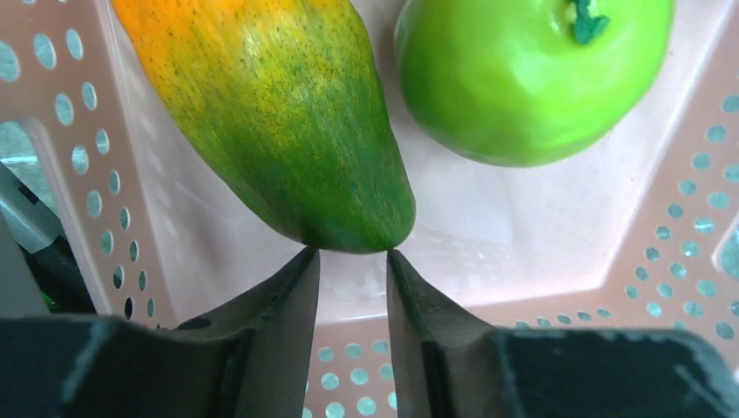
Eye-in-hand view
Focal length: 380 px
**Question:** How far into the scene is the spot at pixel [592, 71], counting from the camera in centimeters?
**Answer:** 10.0 centimetres

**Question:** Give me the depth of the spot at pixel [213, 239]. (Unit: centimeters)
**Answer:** 17.5 centimetres

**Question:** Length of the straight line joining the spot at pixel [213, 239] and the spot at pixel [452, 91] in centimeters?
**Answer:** 12.6 centimetres

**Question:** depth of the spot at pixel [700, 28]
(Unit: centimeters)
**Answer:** 17.9 centimetres

